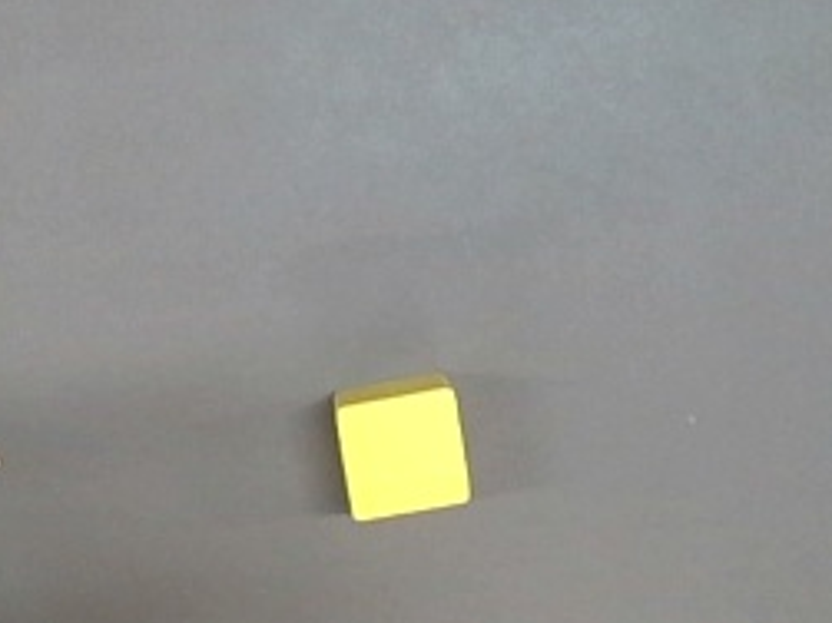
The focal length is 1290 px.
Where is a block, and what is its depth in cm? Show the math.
Position in the image: (399, 452)
Endpoints: (391, 381), (410, 516)
Size in pixels = sqrt((410 - 391)**2 + (516 - 381)**2) = 136 px
True size ~ 5.7 cm
Distance = focal length * true size / size in pixels = 1290 * 5.7 / 136 = 54.1 cm
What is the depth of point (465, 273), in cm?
56.0
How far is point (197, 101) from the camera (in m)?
0.55
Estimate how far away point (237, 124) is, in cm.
55.0
